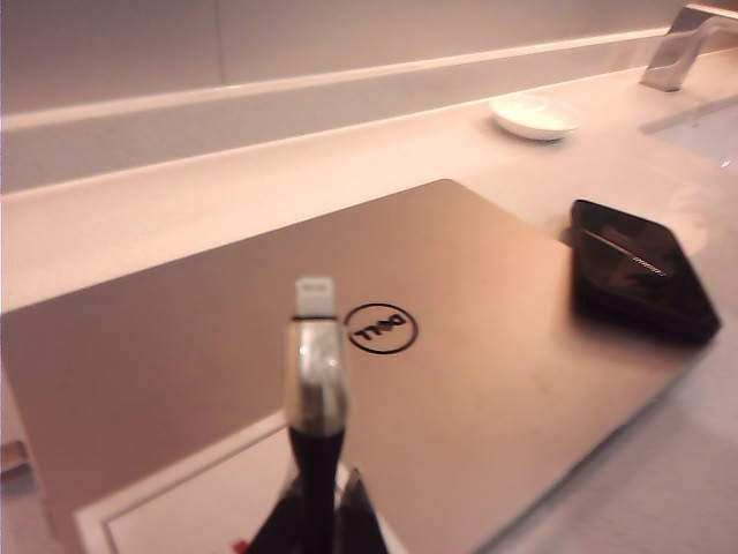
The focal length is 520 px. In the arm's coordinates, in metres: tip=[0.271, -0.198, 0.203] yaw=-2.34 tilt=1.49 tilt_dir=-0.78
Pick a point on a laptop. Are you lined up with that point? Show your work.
Laptop: at (486, 387)
Going straight down, the gripper lands at: (327, 488)
Offset right in the picture ≈ 0.066 m
Offset up in the picture ≈ 0.126 m
Picture right, in the arm's axes = (cos(yaw), sin(yaw)) = (cos(-2.34), sin(-2.34)) = (-0.696, -0.718)
Picture up, in the arm's axes = (-sin(yaw), cos(yaw)) = (0.718, -0.696)
Move = offset right × picture right + offset up × picture up = 0.066 × (-0.696, -0.718) + 0.126 × (0.718, -0.696) = (0.045, -0.135) m
Goal = tip + move = (0.271, -0.198) + (0.045, -0.135) = (0.316, -0.333) m
Length of the move = √(0.045² + (-0.135)²) = 0.142 m
Lined up (within 0.02 m)? 0.142 ≥ 0.02, so no
